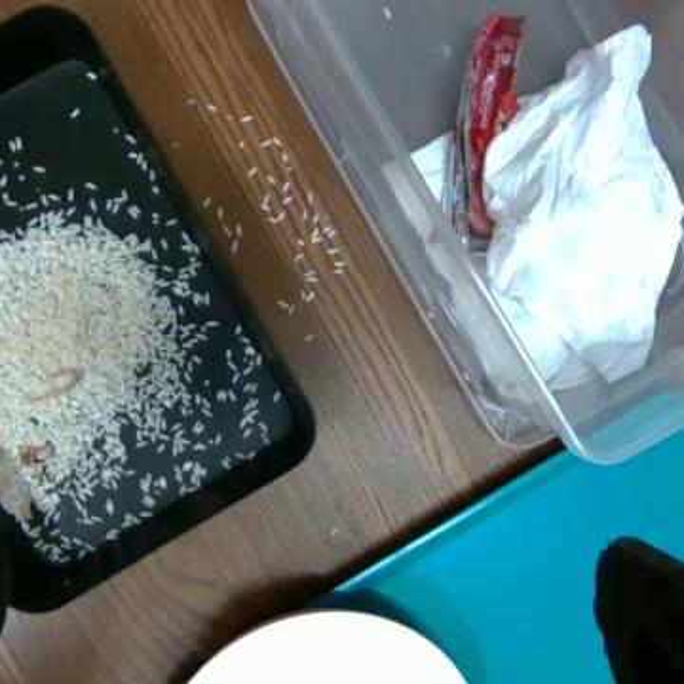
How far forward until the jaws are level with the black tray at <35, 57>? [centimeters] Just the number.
30.3

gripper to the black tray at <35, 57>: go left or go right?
left

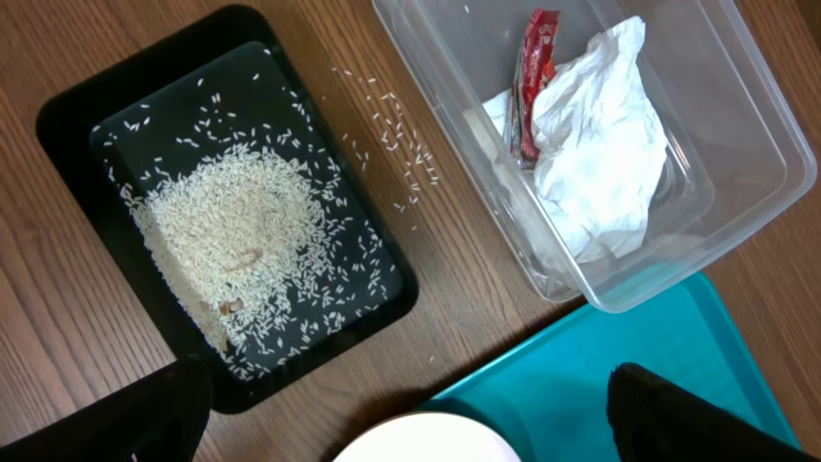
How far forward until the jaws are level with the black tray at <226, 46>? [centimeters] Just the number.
30.2

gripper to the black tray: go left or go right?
left

